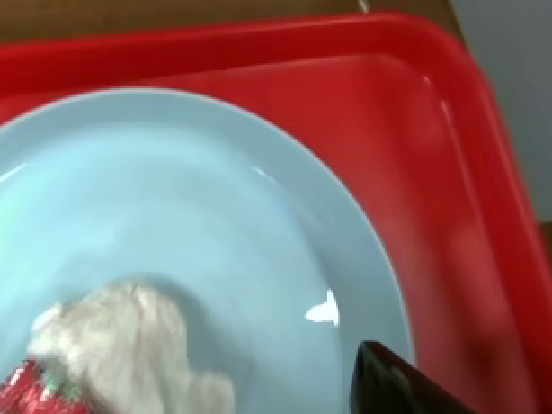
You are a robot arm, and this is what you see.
### What is the depth value of the point at <436, 270>? Give it in cm.
About 26.5 centimetres.

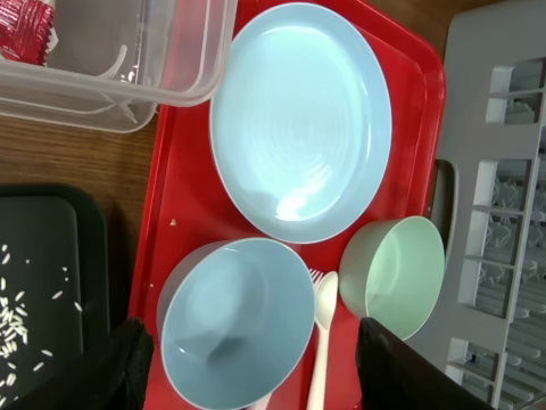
### What is the depth value of the point at <332, 208>? Give it in cm.
About 33.3 centimetres.

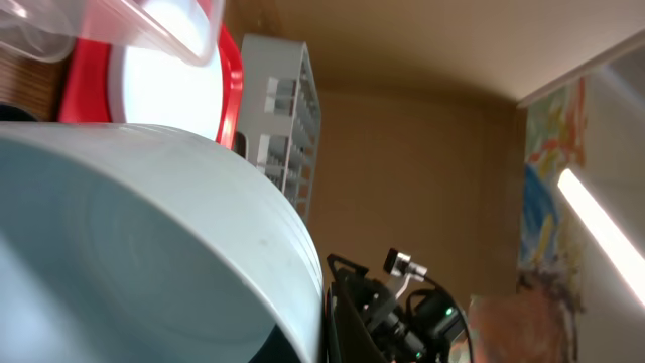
### What is the depth value of the point at <467, 15>? Give it in cm.
About 64.1 centimetres.

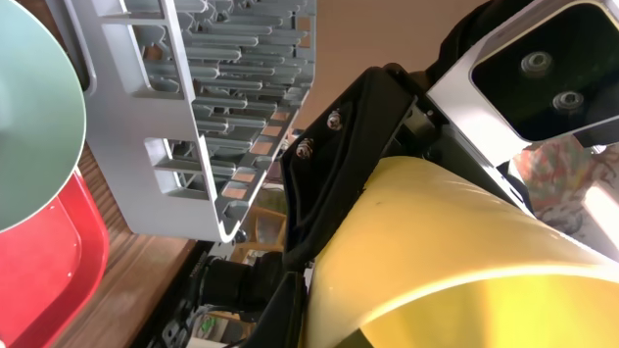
### What is the depth value of the point at <136, 108>? Give it in cm.
About 23.4 centimetres.

